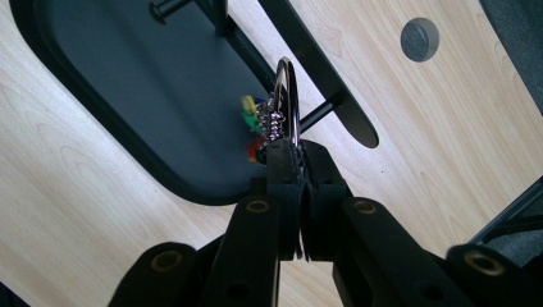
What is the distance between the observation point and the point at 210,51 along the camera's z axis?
0.28 metres

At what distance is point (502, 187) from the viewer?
0.36 m

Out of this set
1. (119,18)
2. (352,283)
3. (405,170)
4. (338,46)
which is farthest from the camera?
(405,170)

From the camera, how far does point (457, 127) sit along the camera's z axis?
1.128ft

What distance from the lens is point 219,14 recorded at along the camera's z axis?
25.2cm

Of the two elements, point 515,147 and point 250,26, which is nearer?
point 250,26

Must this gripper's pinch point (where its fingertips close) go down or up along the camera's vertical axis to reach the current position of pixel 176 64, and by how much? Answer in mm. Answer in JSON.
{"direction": "up", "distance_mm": 97}

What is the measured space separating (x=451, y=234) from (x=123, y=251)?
39.8 cm

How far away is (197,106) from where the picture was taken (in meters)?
0.29

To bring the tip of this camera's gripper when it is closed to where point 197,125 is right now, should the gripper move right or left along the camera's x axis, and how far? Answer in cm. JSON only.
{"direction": "left", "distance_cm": 8.5}

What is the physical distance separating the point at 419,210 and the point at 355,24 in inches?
9.38

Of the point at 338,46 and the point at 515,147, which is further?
the point at 515,147

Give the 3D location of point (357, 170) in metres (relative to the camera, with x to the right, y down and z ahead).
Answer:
(0.103, 0.021, 0.331)

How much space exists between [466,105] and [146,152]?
1.246 feet

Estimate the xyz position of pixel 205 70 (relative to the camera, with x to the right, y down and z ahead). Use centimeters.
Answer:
(-6.7, -8.5, 28.6)

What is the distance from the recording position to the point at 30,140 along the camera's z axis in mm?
272

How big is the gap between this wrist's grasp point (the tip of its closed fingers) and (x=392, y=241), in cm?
5.7

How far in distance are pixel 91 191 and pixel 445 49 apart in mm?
428

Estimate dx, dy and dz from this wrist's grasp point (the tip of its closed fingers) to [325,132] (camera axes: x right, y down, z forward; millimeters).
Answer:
(54, -30, 206)

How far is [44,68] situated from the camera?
10.48 inches

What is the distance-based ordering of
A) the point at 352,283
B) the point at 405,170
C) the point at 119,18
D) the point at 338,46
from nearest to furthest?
the point at 352,283 < the point at 119,18 < the point at 338,46 < the point at 405,170

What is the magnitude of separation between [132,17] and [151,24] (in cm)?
1.9

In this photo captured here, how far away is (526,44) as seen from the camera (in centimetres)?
105.8

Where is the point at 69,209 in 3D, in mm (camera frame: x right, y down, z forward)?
(-208, 58, 286)

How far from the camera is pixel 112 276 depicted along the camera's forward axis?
30.0 cm

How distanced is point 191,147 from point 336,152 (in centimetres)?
16.2
